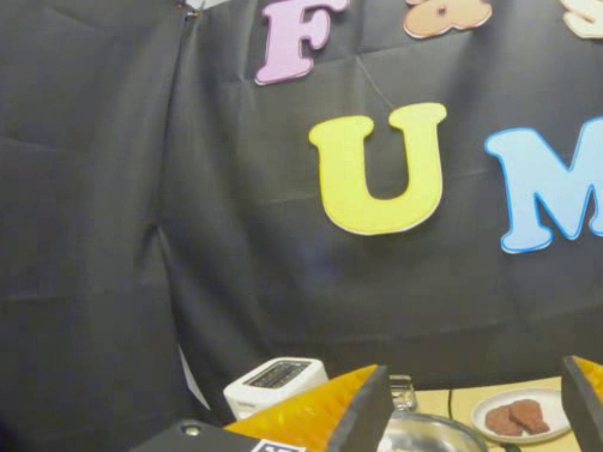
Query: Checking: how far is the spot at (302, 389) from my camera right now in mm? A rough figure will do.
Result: Roughly 690 millimeters from the viewpoint.
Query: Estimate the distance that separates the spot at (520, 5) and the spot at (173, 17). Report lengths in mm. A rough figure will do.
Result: Estimated: 1283 millimeters.
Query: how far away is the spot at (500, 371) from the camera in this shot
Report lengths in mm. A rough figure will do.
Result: 812 millimeters or so.
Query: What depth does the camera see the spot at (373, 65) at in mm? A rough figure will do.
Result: 980 millimeters.
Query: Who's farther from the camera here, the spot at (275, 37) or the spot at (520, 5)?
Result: The spot at (275, 37) is farther.
